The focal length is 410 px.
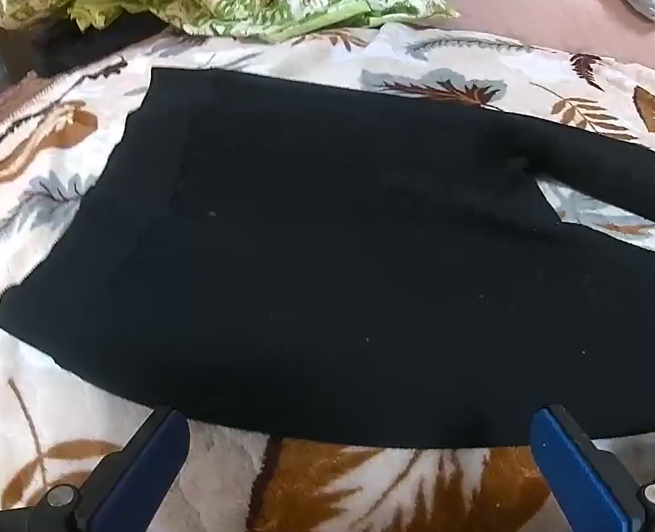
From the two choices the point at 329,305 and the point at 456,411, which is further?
the point at 329,305

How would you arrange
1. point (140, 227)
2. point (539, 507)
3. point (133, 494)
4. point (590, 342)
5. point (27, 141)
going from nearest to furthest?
point (133, 494) < point (539, 507) < point (590, 342) < point (140, 227) < point (27, 141)

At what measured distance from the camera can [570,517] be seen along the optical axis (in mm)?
73

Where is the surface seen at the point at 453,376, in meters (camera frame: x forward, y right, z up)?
(0.150, 0.049, -0.043)

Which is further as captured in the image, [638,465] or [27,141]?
[27,141]

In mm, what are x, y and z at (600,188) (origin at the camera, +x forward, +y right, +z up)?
(235, 190, 57)

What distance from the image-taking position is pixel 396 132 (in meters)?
0.23

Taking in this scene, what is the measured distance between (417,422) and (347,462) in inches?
1.19

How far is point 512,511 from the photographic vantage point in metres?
0.12

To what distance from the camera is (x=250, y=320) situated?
0.17 meters

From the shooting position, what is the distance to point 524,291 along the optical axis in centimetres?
16.9

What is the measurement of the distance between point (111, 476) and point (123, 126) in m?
0.33

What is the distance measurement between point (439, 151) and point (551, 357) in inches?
5.26

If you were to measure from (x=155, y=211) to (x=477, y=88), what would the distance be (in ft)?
1.03

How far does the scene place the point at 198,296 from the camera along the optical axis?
0.17 m

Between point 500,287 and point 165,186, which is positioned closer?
point 500,287

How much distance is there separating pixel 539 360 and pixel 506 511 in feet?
0.21

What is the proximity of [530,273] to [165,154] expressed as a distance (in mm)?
216

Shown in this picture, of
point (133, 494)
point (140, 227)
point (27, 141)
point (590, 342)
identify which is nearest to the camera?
point (133, 494)

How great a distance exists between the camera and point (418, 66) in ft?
1.26

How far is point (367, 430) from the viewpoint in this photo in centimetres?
14.2

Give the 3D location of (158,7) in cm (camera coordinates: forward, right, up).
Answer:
(46.9, -25.3, 37.9)

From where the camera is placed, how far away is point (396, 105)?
0.25 m
